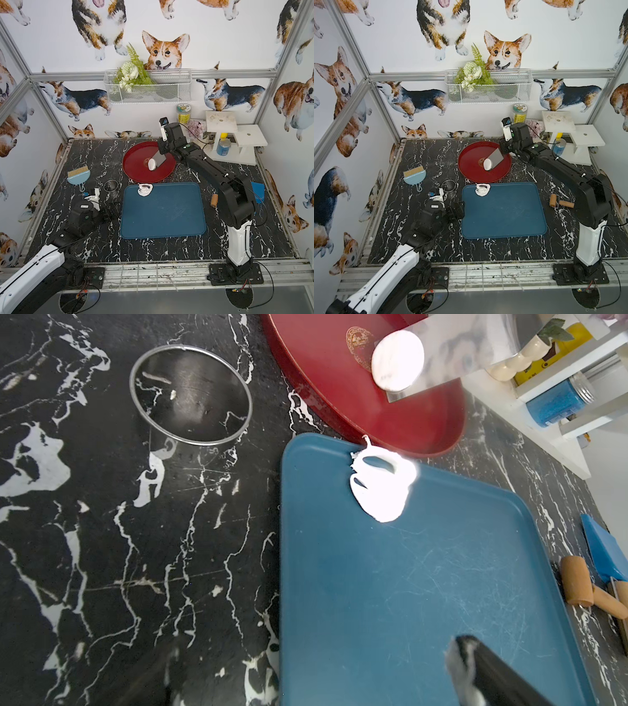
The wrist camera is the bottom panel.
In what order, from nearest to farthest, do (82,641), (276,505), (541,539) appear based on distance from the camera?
1. (82,641)
2. (276,505)
3. (541,539)

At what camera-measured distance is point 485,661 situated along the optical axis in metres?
0.087

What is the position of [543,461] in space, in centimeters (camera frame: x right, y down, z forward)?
(44.2, -8.7, 52.1)

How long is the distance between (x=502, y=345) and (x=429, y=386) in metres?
0.075

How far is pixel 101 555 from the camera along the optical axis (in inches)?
6.25

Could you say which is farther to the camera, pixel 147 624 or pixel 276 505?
pixel 276 505

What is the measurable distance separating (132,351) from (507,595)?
419 mm

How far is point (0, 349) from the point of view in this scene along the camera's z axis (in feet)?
0.538

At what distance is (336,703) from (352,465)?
17.4 cm

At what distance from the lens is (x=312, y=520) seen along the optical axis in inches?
8.91

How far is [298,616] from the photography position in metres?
0.197

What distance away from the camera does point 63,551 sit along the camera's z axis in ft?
0.498

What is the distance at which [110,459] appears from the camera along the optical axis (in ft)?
0.572

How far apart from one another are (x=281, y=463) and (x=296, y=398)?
8.1 centimetres

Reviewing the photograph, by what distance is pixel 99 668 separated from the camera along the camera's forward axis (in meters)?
0.146

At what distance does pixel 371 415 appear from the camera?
305 mm

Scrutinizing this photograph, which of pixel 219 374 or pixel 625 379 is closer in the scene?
pixel 219 374

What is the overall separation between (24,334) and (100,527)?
0.413 ft

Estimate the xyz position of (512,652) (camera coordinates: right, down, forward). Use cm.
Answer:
(20.3, 13.5, 28.9)

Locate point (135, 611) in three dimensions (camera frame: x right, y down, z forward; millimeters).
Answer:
(-96, 51, 159)

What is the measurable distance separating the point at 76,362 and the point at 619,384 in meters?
0.925

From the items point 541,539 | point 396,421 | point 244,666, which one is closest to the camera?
point 244,666
